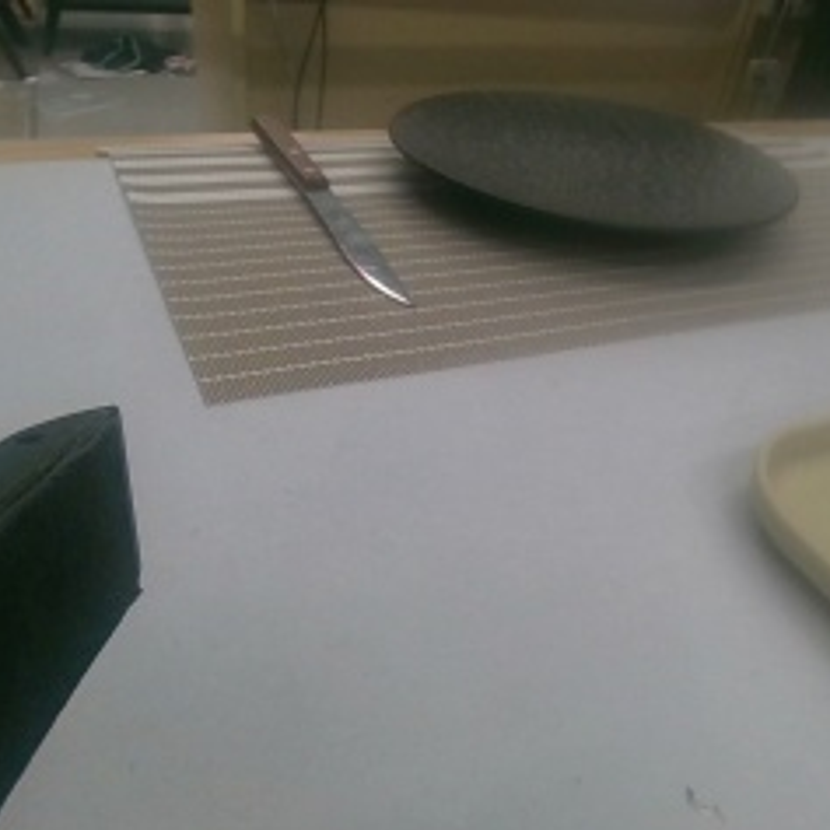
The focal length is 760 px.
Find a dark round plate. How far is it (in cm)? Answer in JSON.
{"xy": [611, 166], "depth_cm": 41.7}
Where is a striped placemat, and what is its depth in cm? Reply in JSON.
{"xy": [527, 285], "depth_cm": 30.6}
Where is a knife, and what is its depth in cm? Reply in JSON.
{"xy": [351, 239], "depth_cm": 31.9}
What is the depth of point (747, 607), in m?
0.181
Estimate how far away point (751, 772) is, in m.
0.147
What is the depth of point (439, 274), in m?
0.305
